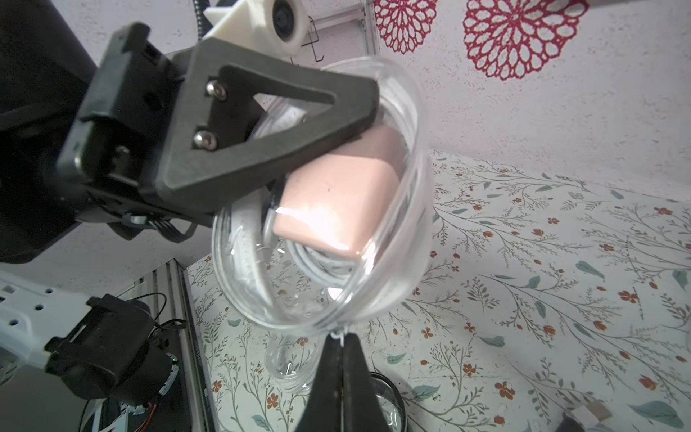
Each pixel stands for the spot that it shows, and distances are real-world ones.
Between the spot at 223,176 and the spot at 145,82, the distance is 5.8 centimetres.
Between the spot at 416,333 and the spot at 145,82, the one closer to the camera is the spot at 145,82.
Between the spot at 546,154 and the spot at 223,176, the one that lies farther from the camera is the spot at 546,154.
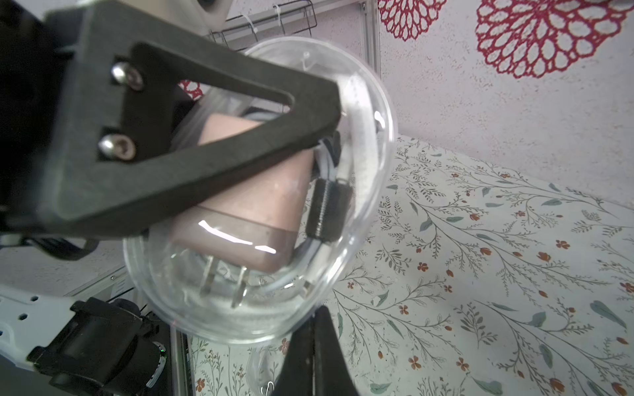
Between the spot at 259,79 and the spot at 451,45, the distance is 62.1 centimetres.
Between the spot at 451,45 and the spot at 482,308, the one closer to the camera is the spot at 482,308.
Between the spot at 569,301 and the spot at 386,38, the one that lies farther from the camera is the spot at 386,38.
